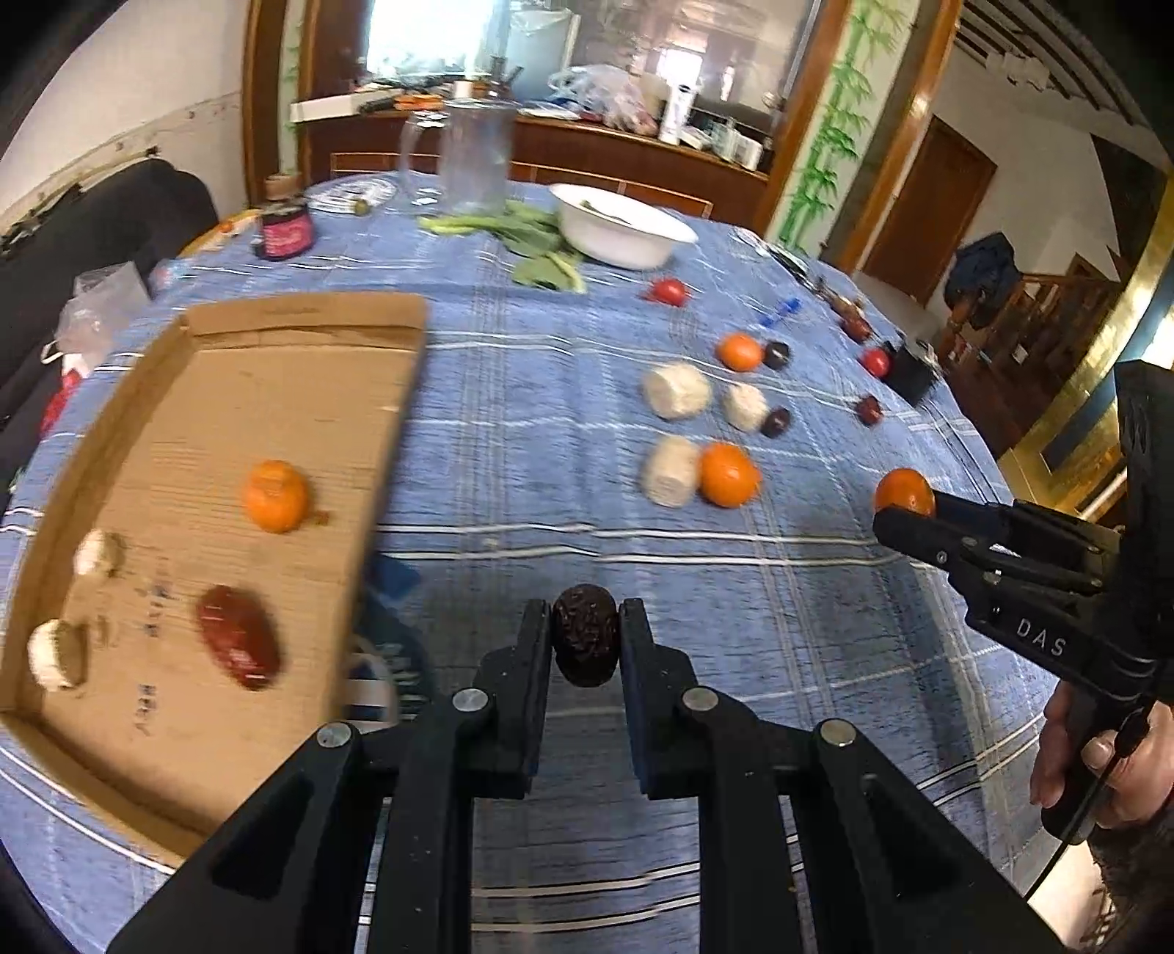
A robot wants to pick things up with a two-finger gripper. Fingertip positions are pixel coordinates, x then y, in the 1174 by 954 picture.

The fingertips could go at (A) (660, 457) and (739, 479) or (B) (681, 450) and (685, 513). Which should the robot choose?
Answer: B

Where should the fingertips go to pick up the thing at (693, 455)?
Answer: [[629, 461], [762, 502]]

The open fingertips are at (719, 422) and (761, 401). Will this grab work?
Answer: Yes

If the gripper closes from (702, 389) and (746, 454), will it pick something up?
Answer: No

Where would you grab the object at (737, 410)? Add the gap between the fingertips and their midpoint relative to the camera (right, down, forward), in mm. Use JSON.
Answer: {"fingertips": [[774, 404], [775, 447]], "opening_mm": 51, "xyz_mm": [131, -48, 290]}

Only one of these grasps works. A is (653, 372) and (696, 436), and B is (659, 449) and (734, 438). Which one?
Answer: A

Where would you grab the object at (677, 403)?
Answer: [[627, 381], [717, 421]]

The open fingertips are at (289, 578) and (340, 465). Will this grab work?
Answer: No

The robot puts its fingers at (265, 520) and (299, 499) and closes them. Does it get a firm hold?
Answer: No

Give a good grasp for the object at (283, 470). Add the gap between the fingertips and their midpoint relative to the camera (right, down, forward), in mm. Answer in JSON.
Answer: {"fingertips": [[237, 539], [329, 481]], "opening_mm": 54, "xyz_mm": [-139, 7, 174]}

